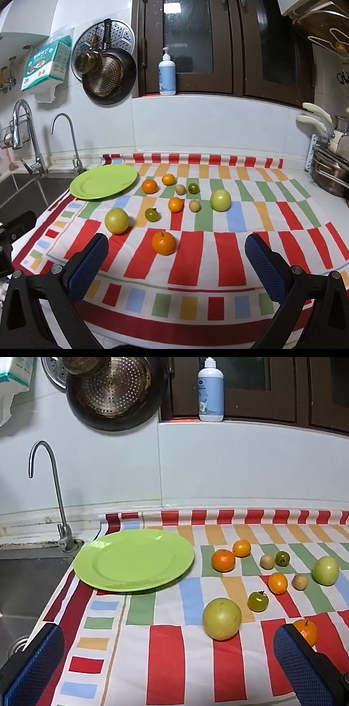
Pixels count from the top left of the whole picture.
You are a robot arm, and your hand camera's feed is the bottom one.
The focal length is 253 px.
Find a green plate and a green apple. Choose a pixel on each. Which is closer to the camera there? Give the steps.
Green plate: pixel (133, 560), depth ≈ 47.3 cm
Green apple: pixel (325, 570), depth ≈ 36.4 cm
Comparison: 36.4 < 47.3
Answer: green apple
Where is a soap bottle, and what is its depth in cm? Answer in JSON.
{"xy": [210, 389], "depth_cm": 48.1}
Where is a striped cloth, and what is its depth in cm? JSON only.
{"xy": [164, 669], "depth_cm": 26.5}
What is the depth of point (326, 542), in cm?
51.2
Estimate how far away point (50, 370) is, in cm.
43.8
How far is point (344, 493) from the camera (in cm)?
58.4
